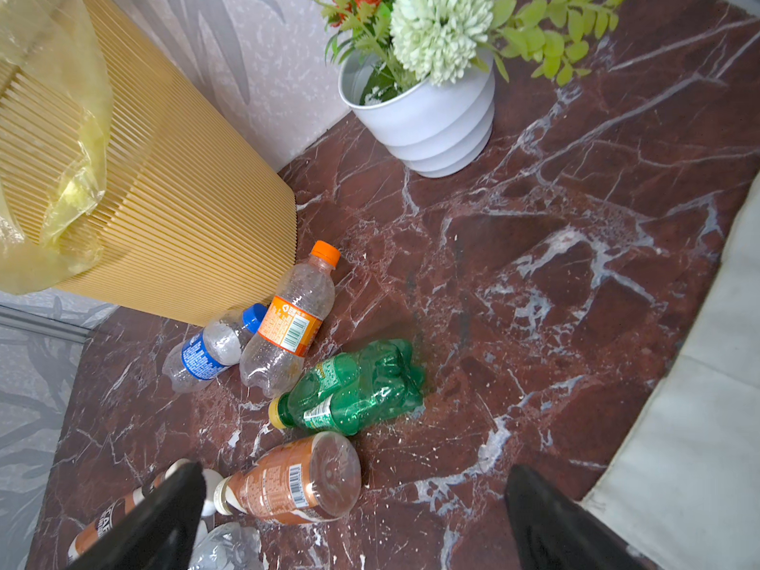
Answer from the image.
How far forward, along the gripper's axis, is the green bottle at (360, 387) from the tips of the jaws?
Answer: Approx. 13.6cm.
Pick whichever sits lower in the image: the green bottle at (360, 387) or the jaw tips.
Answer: The jaw tips.
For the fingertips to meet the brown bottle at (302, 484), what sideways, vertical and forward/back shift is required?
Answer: Left by 3.2cm / down by 13.3cm / forward by 9.1cm.
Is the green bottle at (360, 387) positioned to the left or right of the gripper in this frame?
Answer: Right.
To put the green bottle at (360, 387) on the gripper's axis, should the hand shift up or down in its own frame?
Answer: Down.
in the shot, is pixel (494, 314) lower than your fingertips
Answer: No.
